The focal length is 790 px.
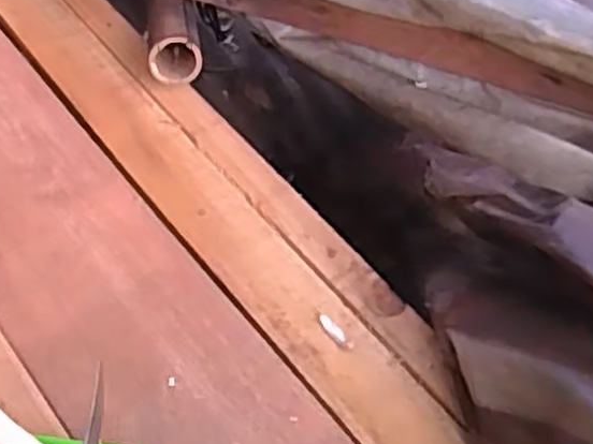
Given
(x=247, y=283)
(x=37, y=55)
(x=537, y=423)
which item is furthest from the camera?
(x=37, y=55)

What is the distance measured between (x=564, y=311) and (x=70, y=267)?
1.514 ft

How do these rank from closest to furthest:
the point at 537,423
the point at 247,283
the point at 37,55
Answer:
1. the point at 537,423
2. the point at 247,283
3. the point at 37,55

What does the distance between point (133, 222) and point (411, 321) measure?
0.303 meters

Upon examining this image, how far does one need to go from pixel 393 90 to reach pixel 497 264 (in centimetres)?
22.5

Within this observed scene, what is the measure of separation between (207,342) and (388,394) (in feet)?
0.576

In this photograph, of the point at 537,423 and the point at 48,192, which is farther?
the point at 48,192

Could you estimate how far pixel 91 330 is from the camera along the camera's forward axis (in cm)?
73.9

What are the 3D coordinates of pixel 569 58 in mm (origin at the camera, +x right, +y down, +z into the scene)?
(271, -170, 849)

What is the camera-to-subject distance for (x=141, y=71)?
97.5 cm

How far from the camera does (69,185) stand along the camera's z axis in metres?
0.839

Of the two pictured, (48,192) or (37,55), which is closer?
(48,192)

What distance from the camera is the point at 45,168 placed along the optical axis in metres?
0.847

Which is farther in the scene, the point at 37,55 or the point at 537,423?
the point at 37,55

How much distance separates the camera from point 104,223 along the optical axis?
815 mm

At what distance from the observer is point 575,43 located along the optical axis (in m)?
0.833

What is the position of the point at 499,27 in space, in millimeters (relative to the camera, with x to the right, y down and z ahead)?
(200, -201, 832)

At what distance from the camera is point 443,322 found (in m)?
0.791

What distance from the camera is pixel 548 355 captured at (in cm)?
72.4

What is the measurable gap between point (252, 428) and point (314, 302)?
0.517ft

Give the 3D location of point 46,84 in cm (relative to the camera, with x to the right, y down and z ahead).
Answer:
(-31.1, -17.1, 93.0)

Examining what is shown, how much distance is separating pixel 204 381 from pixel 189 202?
0.216 meters

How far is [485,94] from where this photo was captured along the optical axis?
3.213 ft
